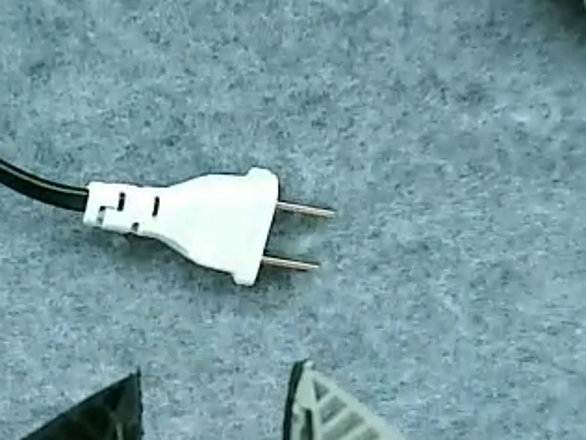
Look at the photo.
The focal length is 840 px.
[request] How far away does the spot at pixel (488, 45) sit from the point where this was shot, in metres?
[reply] 0.180 metres
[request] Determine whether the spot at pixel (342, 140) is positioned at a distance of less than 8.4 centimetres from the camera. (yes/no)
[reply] No
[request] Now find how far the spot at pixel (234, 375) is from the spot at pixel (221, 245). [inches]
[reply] 1.5 inches
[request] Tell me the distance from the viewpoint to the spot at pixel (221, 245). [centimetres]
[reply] 17.4 centimetres
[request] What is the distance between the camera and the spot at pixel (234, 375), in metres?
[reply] 0.194 metres
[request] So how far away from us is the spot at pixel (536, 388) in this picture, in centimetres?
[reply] 20.3 centimetres
